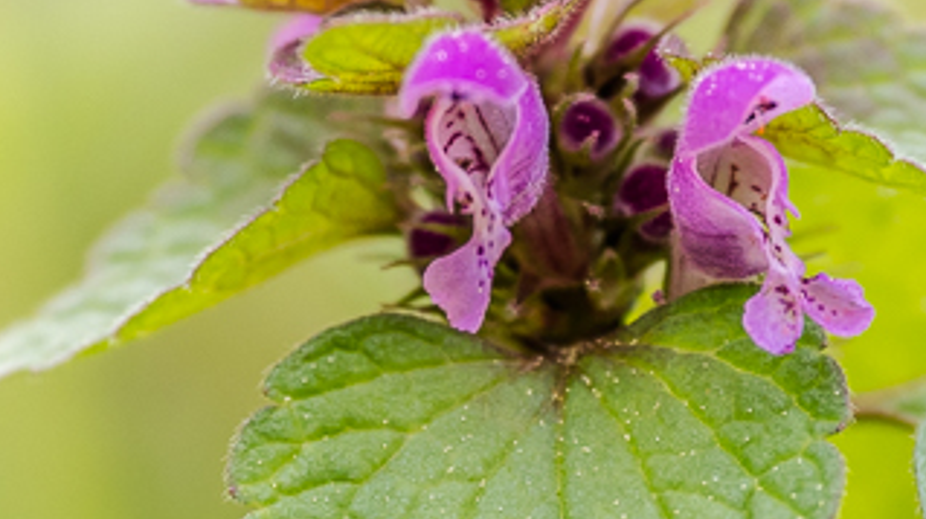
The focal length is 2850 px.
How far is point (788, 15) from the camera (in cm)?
10.7
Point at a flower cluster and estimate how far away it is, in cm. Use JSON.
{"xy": [538, 73], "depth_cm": 10.4}
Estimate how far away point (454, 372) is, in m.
0.099
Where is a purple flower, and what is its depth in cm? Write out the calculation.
Position in the image: (477, 158)
Edges: (477, 30), (477, 329)
Apparent size = 329 − 30 = 299 px
True size ≈ 1.0 cm
Distance = focal length × true size / apparent size = 2850 × 1.0 / 299 = 9.5 cm
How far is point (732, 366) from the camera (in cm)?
9.6
